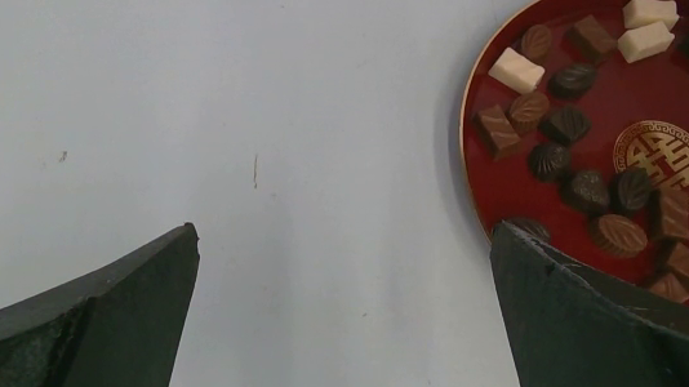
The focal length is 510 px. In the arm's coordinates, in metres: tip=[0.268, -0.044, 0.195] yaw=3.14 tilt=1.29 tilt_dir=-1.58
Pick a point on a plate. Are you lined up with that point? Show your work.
Plate: pixel (680, 83)
Where the gripper would land if lowered vertically: (345, 322)
Offset right in the image ≈ 0.259 m
Offset up in the image ≈ 0.174 m
Image right, in the arm's axes = (cos(yaw), sin(yaw)) = (cos(3.14), sin(3.14)) = (-1.000, 0.002)
Image up, in the arm's axes = (-sin(yaw), cos(yaw)) = (-0.002, -1.000)
Move = offset right × image right + offset up × image up = 0.259 × (-1.000, 0.002) + 0.174 × (-0.002, -1.000) = (-0.259, -0.173) m
New position = tip + move = (0.268, -0.044) + (-0.259, -0.173) = (0.009, -0.217) m
Length of the move = √((-0.259)² + (-0.173)²) = 0.311 m
Lined up (within 0.02 m)? 0.311 ≥ 0.02, so no
